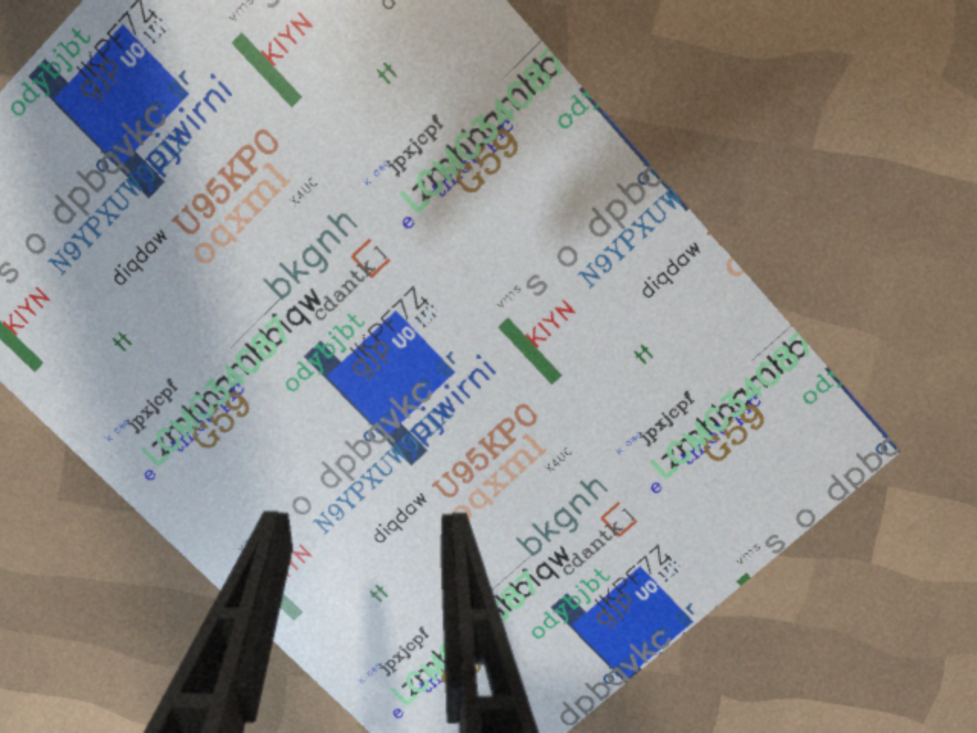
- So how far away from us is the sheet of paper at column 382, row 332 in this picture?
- approx. 21.8 cm
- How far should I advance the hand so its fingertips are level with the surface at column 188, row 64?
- approx. 12.8 cm
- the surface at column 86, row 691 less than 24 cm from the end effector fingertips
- yes
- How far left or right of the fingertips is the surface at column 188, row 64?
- 6.3 cm left
